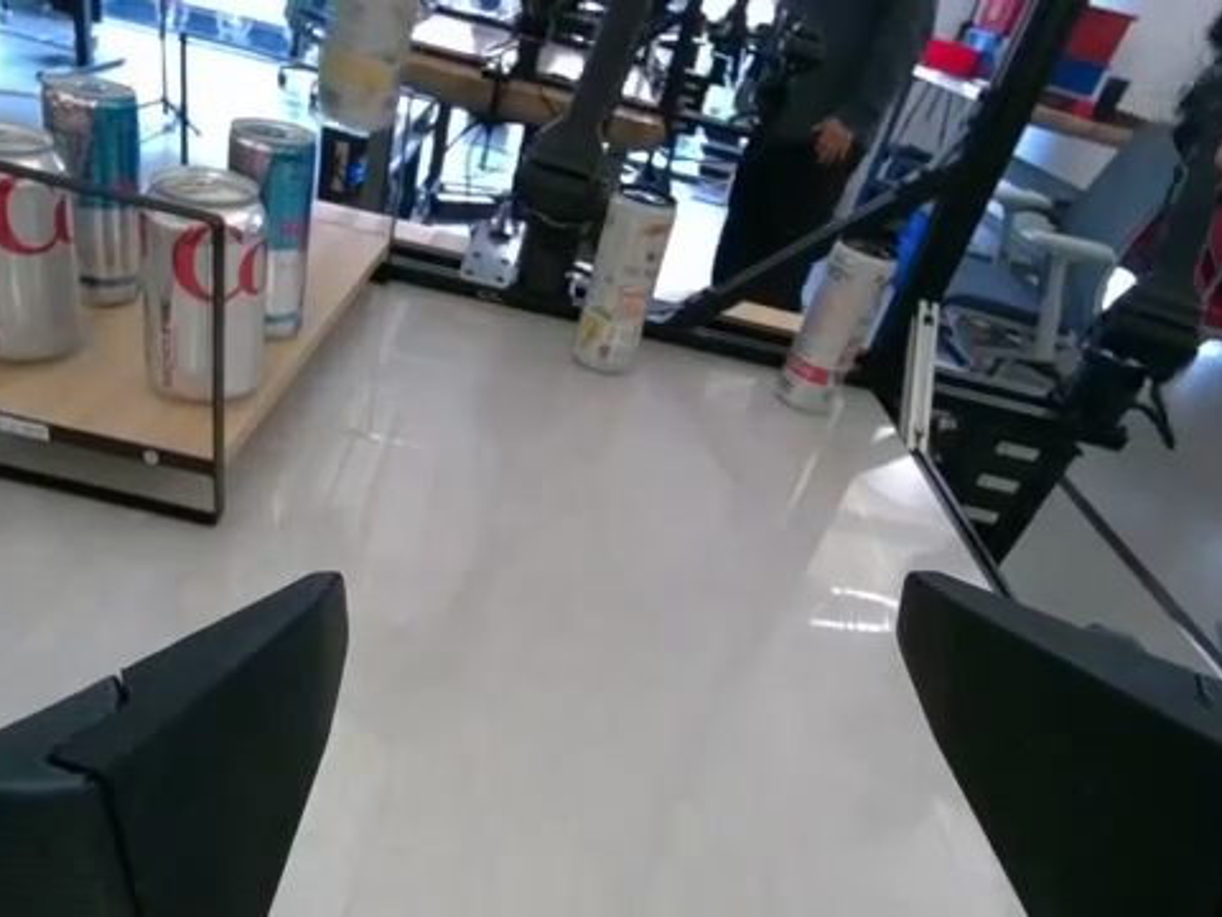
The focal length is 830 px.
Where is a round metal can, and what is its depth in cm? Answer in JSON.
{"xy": [273, 143], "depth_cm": 50.3}
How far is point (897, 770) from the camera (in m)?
0.453
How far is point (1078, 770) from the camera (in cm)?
7.6
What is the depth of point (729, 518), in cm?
63.0
